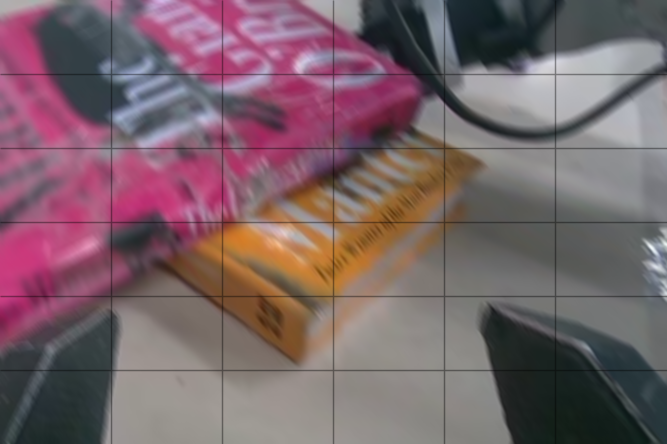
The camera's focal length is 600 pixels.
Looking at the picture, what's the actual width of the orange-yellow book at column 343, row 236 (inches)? 2.1
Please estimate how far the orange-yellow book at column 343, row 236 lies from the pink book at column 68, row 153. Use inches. 4.3
